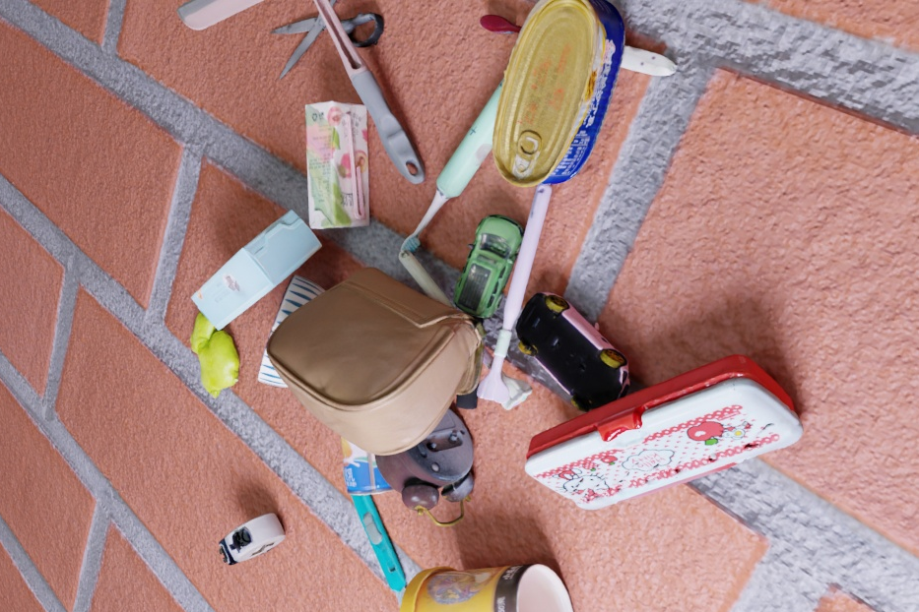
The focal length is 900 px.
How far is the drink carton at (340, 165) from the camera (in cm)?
90.0
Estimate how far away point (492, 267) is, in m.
0.763
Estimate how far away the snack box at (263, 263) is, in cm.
95.4
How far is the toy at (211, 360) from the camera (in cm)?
109.5
